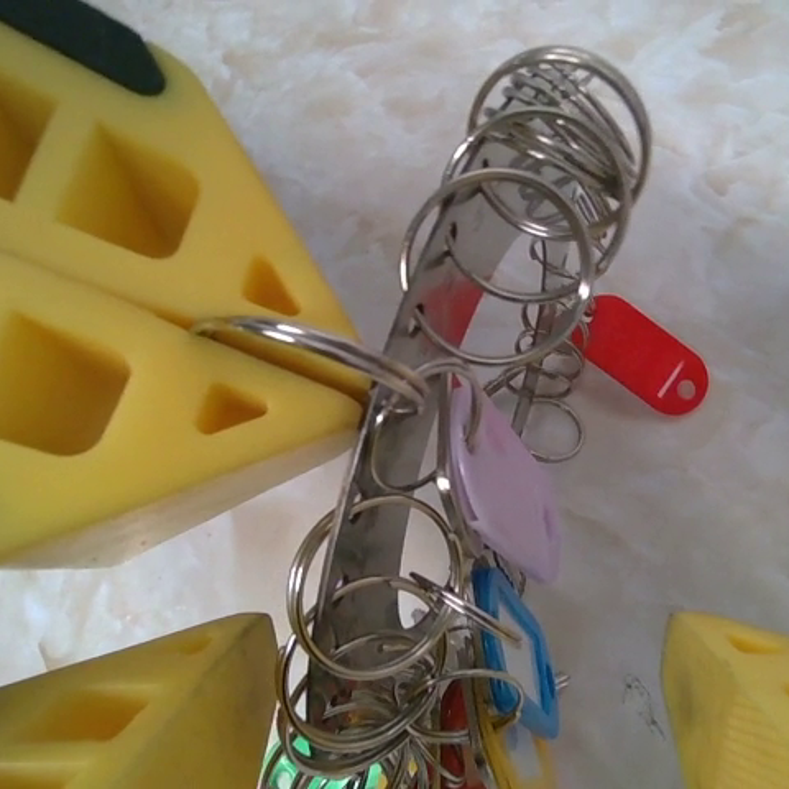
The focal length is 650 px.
In the wrist camera image, what side-to-side and up-down translation aligns the tool tip with the red key at 628,346?
A: left: 0.048 m, then up: 0.004 m B: right: 0.048 m, then up: 0.004 m
Answer: B: right: 0.048 m, then up: 0.004 m
How far must the jaws travel forward to reach the level of the red key at 628,346?
A: 0.461 m B: 0.225 m C: 0.054 m D: 0.110 m
Answer: D: 0.110 m
